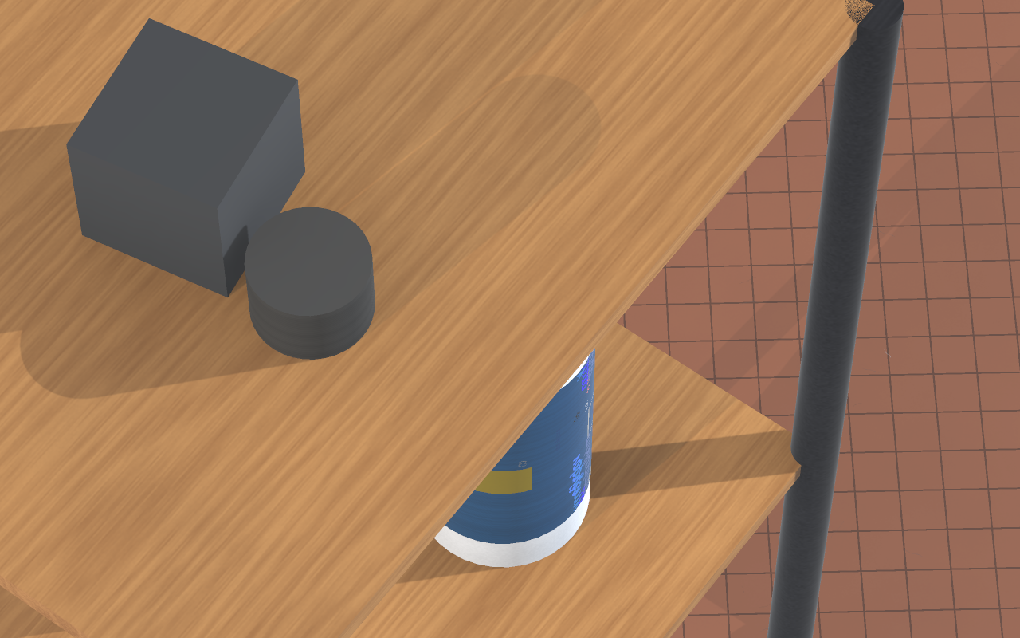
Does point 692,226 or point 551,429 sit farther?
point 551,429

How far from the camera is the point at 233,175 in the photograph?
36.54 inches

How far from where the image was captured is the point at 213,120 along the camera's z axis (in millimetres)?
936

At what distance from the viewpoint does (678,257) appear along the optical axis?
1.777m

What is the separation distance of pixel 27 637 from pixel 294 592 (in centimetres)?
26.6

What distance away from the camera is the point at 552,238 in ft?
3.171

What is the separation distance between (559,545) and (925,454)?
1.876 feet

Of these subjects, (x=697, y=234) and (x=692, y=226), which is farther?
(x=697, y=234)

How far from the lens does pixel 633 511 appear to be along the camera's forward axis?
118.7 cm

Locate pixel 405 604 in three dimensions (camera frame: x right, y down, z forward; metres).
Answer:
(-0.031, 0.084, 1.171)

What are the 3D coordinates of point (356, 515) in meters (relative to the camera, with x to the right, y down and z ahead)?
(-0.036, 0.046, 0.928)

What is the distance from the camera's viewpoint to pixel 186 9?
1001mm

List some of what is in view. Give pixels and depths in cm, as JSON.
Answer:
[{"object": "cube", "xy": [186, 155], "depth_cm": 93.1}]

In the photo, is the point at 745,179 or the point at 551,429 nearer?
the point at 551,429

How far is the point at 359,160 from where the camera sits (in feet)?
3.208

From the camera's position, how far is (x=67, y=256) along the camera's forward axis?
96.4 centimetres

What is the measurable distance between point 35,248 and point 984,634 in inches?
31.36

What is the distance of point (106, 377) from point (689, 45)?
0.170 meters
